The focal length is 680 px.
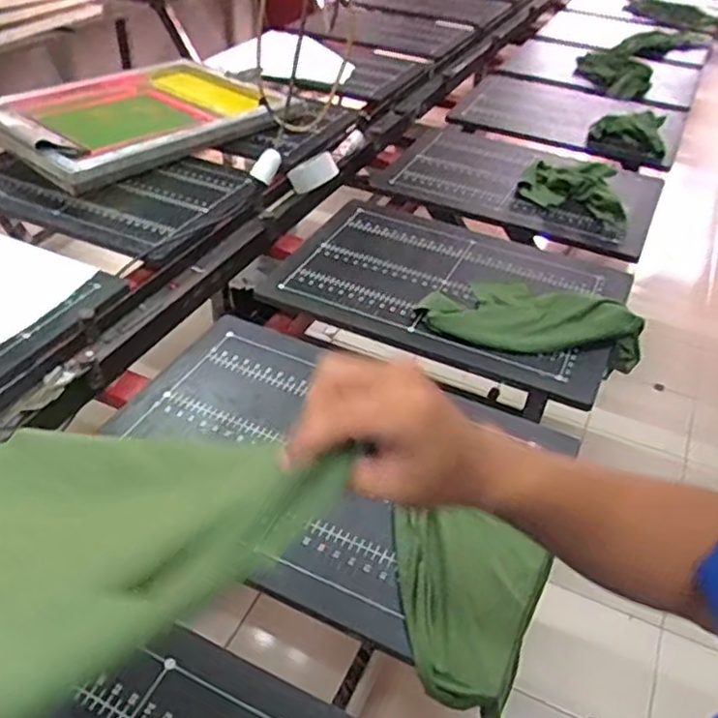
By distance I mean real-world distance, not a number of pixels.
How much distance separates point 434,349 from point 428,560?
0.40m

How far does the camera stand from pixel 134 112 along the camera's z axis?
1.70 m

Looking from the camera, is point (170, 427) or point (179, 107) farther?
point (179, 107)

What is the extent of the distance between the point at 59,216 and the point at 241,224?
346mm

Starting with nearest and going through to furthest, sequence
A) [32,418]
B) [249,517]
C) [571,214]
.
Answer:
[249,517] < [32,418] < [571,214]

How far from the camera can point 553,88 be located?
1.89m

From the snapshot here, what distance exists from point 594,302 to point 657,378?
115.7cm

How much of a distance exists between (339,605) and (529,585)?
0.712ft

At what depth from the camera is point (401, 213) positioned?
1376mm

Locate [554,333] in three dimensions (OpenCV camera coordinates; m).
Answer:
(0.310, -0.041, 1.081)

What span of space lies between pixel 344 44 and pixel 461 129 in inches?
20.33

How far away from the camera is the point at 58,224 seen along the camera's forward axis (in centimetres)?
128.5

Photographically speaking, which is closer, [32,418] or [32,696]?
[32,696]

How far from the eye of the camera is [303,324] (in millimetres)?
1161

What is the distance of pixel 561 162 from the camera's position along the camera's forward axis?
1.52 meters

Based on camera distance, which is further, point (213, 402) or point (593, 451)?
point (593, 451)

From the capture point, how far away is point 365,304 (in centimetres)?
115.0

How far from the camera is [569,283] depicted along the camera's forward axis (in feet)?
3.90

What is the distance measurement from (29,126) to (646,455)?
5.749 ft

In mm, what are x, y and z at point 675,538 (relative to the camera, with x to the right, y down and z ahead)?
(208, 118, 447)

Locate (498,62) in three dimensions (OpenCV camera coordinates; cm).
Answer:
(40.8, -86.5, 199.1)

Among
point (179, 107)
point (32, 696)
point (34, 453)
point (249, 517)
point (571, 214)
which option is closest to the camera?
point (32, 696)

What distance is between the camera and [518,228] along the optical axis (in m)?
1.35
